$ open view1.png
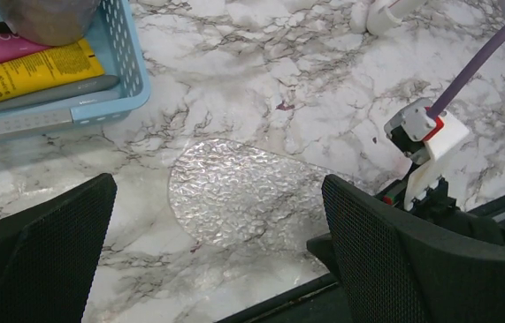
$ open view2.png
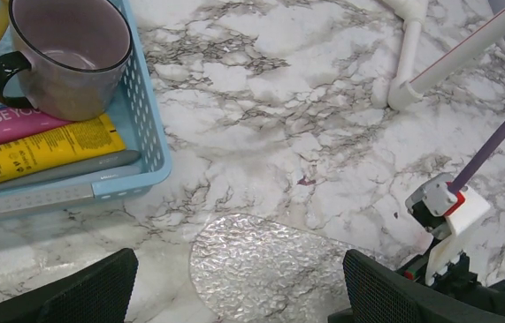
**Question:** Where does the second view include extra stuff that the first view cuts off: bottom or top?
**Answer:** Top

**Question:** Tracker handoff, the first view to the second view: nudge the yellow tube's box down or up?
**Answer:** Down

